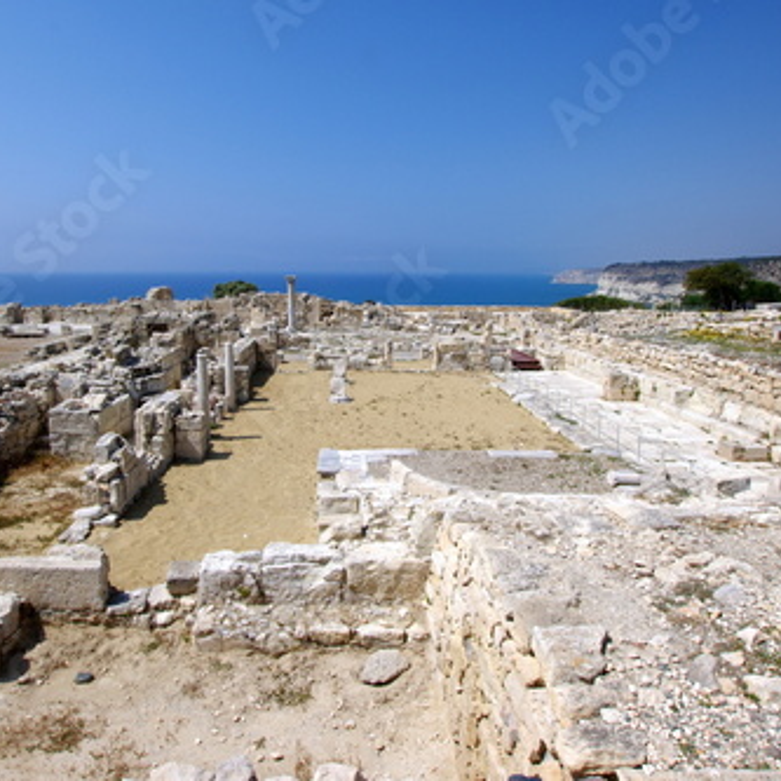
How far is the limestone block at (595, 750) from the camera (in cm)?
266.0
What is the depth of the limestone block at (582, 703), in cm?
292.3
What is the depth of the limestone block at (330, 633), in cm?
546.1
